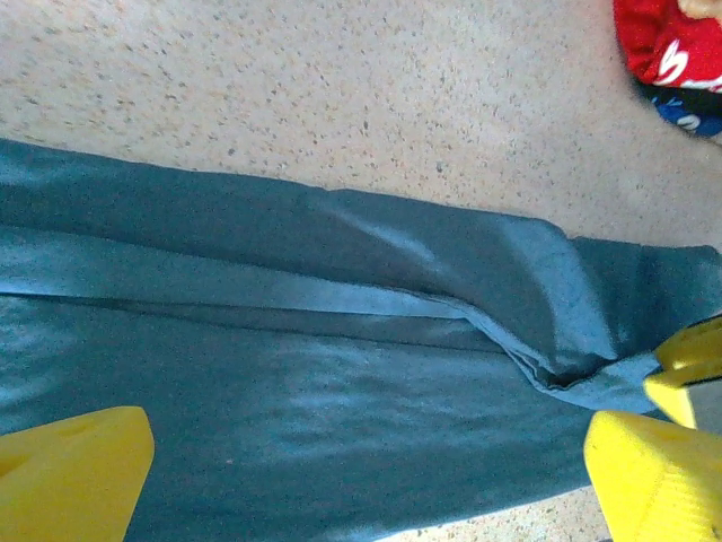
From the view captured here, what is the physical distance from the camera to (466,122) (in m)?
0.340

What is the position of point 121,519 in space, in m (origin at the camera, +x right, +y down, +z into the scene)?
(-0.046, 0.048, 0.084)

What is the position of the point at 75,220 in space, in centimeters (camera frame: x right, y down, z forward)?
(-13.7, -2.4, 20.8)

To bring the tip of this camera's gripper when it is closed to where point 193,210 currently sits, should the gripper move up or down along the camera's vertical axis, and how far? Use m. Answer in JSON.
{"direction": "up", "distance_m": 0.066}

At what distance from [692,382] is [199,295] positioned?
30.6 cm

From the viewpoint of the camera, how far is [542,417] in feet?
1.101

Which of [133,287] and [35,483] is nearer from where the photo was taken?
[35,483]

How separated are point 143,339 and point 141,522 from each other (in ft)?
0.284

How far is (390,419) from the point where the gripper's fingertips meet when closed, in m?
0.194

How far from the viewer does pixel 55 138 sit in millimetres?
212

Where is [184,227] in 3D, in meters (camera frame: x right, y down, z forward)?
(-0.092, -0.022, 0.229)

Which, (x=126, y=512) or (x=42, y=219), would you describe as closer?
(x=126, y=512)

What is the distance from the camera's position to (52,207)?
0.667ft

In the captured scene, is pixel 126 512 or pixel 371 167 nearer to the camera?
pixel 126 512

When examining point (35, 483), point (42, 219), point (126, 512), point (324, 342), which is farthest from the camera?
point (324, 342)

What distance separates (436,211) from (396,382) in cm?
12.2

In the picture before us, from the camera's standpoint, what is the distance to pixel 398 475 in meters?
0.275

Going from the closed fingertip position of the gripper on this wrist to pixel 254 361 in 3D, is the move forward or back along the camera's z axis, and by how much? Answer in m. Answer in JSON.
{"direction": "forward", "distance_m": 0.148}

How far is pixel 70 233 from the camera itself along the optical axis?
0.202 meters

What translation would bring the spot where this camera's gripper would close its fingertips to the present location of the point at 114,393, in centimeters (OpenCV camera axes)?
(-12.0, 2.5, 11.6)

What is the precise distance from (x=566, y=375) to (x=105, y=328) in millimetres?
323

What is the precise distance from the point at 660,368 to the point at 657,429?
1.030ft

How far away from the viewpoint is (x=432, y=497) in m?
0.283

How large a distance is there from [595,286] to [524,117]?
0.154m

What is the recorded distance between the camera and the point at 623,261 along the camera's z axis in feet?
1.321

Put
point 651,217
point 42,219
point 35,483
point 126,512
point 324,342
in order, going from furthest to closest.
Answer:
point 651,217 > point 324,342 > point 42,219 > point 126,512 > point 35,483

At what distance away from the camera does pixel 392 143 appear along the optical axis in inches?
11.99
